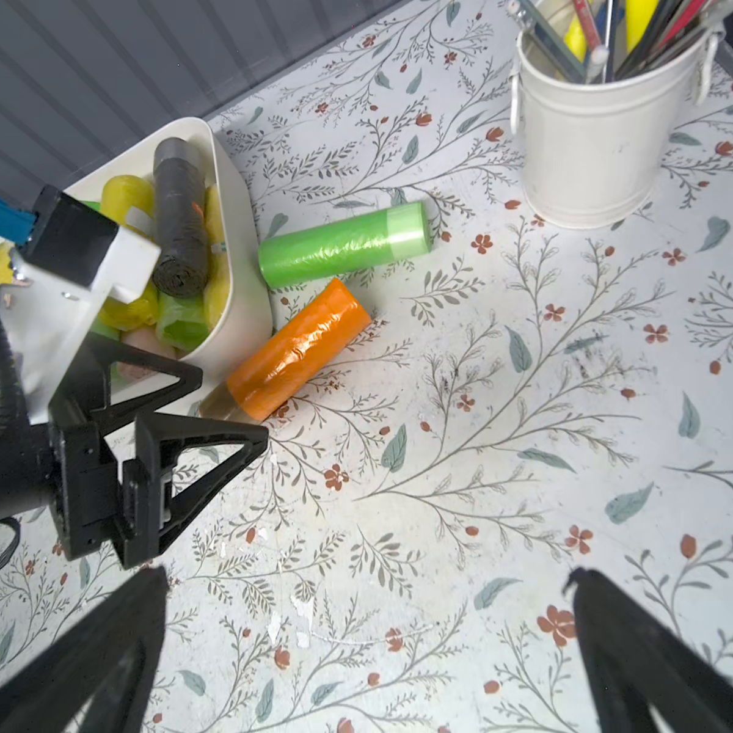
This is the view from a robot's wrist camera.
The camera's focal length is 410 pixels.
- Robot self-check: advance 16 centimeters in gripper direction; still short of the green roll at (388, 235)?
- yes
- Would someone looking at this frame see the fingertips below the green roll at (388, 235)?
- Yes.
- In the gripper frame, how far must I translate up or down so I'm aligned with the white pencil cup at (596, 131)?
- The up/down offset of the white pencil cup at (596, 131) from the tool axis, in the end effector's frame, is 9.2 centimeters up.
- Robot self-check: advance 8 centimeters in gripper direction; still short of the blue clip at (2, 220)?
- yes
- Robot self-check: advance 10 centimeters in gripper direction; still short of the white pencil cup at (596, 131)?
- yes
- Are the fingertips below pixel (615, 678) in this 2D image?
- No.
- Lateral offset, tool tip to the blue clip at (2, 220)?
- Measured left/right from the fingertips, the blue clip at (2, 220) sits 14.9 centimeters left.
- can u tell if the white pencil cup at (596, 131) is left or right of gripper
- The white pencil cup at (596, 131) lies to the gripper's right.
